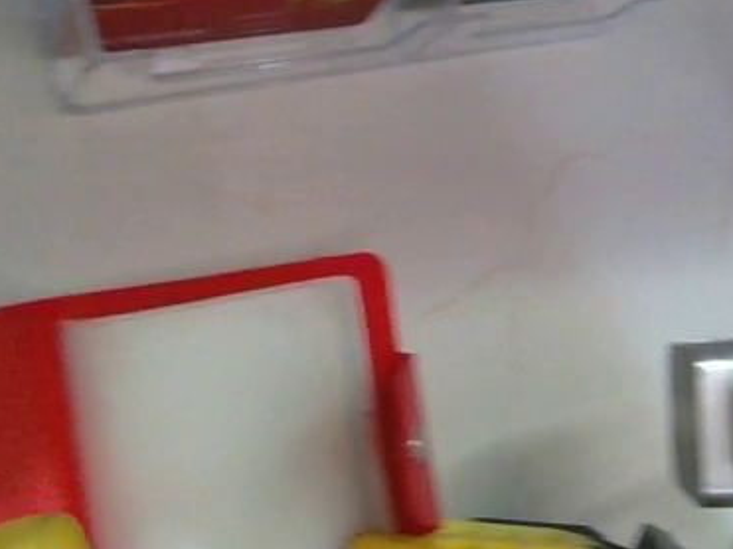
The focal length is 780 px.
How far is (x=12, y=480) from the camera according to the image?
17.7 centimetres

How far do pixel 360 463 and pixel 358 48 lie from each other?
121 millimetres

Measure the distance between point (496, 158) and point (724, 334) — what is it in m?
0.152

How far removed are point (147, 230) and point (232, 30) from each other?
55mm

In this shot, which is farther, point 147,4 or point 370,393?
point 370,393

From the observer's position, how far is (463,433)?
0.819ft

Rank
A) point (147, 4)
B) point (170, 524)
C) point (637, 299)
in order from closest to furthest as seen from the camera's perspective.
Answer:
point (147, 4) < point (170, 524) < point (637, 299)

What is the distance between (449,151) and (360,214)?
0.040 m

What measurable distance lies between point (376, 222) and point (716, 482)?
0.385ft

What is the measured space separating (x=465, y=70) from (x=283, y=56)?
0.065 meters

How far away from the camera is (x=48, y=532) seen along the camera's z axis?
0.092 m

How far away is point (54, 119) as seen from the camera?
0.185 m

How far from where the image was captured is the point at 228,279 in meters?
0.207

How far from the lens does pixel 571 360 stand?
27.7cm

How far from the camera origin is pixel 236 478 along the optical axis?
0.684 ft

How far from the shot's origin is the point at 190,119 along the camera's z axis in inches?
7.97

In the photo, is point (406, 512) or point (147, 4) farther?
point (406, 512)

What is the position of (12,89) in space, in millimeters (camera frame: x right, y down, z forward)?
(-78, -41, 181)

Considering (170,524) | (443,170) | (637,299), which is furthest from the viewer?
(637,299)

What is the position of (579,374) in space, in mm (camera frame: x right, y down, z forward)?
(79, 37, 280)

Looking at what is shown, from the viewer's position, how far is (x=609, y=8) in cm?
29.1

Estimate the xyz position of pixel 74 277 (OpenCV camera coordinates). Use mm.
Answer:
(-66, 1, 188)
